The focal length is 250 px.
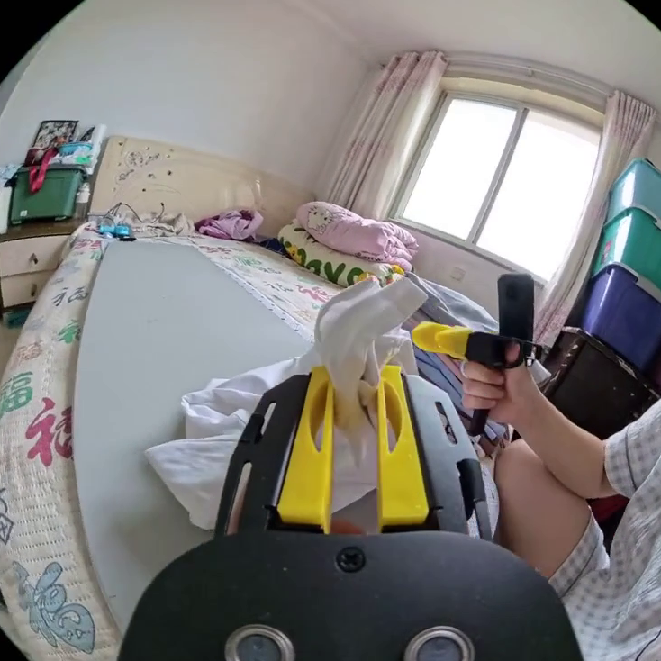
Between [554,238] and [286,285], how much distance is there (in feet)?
6.574

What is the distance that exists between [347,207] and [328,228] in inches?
32.16

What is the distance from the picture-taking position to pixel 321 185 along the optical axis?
263.1 cm

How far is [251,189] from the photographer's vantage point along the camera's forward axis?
2.185 m

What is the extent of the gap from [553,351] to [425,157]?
217.4 cm

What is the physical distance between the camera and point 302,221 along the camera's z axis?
192.1cm

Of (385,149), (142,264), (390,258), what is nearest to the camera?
(142,264)

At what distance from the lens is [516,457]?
0.369 m

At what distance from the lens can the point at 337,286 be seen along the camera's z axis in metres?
1.512

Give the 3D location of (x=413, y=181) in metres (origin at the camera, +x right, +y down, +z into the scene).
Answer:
(0.786, -1.514, 2.230)

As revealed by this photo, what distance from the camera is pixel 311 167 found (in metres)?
2.519

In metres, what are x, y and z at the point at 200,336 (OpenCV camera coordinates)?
(-0.265, 0.007, 0.483)

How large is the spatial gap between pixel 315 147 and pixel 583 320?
9.489ft

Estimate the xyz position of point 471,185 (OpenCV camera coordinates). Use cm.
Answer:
(122.4, -136.4, 188.1)

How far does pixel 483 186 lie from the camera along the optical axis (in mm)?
1806

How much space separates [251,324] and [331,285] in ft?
2.999

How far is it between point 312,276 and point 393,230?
58.6cm

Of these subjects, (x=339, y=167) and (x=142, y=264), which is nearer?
(x=142, y=264)

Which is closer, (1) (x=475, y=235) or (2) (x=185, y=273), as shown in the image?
(2) (x=185, y=273)

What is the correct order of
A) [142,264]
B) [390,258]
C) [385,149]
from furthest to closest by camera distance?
[385,149], [390,258], [142,264]

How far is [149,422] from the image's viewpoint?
25.9 centimetres

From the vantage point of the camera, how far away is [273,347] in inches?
21.23

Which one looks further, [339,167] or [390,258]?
[339,167]
